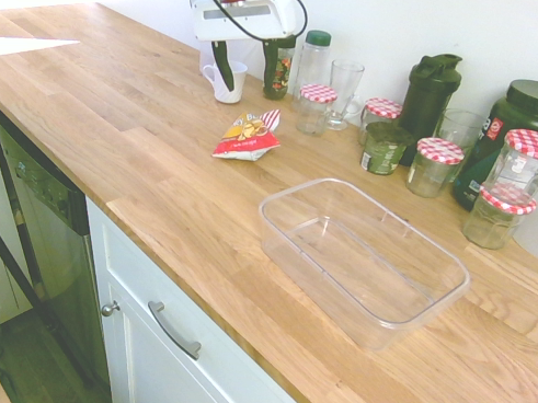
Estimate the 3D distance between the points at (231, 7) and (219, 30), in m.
0.05
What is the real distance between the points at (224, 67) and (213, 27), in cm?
7.4
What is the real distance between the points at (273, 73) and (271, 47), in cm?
5.3
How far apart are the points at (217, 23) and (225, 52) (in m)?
0.05
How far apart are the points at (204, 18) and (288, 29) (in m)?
0.17
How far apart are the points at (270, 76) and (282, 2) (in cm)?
13.0
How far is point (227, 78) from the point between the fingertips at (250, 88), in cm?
5.0
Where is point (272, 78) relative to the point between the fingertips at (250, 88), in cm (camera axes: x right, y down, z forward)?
3.9, -0.8, -3.7
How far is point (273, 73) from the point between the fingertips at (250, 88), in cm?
5.9
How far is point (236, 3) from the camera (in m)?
0.73
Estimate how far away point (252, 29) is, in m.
0.74
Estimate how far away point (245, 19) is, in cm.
73.7
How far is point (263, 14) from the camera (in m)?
0.71
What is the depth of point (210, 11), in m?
0.77
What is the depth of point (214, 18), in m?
0.77
